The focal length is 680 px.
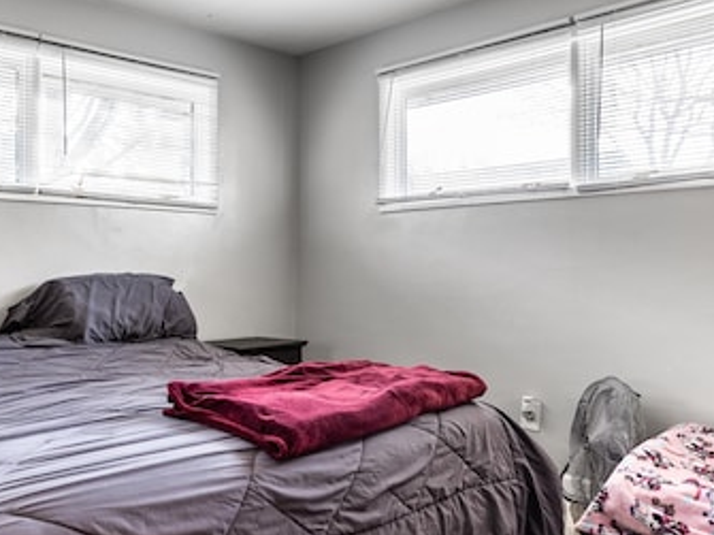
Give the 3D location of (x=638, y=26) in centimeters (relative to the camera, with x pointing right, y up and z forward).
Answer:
(119, 104, 325)

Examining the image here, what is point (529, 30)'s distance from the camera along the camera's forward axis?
353 cm

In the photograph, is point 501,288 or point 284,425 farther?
point 501,288

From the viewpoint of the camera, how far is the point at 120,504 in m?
1.17

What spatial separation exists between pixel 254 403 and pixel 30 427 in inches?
22.2

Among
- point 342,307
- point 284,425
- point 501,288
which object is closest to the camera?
point 284,425

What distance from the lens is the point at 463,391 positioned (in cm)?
215

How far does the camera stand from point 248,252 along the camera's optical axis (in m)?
4.22

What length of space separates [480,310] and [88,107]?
2.29 m

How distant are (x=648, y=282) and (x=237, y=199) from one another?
7.38 feet

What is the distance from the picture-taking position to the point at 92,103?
3444 mm

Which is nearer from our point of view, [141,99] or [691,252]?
[691,252]

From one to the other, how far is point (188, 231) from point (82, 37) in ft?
3.90

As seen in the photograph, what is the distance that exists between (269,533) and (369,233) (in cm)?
285

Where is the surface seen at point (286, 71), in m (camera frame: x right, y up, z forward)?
(-0.48, 1.29, 4.50)

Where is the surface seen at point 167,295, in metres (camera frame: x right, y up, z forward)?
(-0.98, -0.14, 3.41)

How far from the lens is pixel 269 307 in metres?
4.36

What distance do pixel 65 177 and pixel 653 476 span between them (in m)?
2.83

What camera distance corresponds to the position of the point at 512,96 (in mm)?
3637

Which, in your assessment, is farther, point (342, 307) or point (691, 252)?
point (342, 307)

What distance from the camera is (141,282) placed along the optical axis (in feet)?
11.0

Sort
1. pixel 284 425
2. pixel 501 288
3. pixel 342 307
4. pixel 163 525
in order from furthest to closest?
pixel 342 307 > pixel 501 288 > pixel 284 425 > pixel 163 525

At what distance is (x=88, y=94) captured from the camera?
343cm
